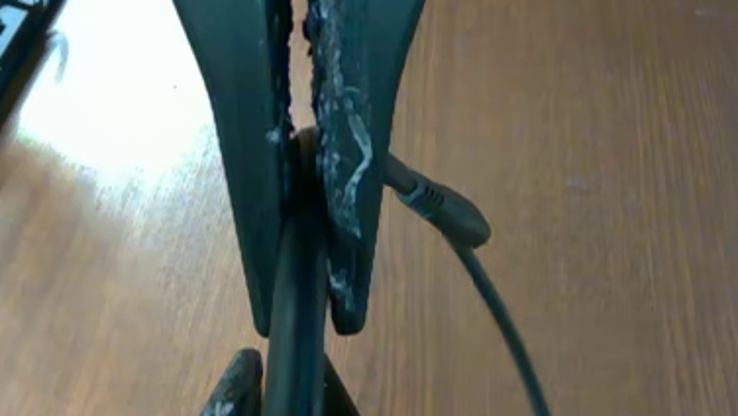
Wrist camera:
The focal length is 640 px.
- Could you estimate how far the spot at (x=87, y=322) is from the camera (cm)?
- 39.3 cm
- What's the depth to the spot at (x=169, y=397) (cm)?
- 37.2 cm
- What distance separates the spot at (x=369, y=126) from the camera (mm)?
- 75 mm
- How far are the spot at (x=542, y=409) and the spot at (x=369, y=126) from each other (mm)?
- 344 mm
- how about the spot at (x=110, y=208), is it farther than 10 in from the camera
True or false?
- True
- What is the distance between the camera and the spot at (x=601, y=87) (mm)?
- 510 mm
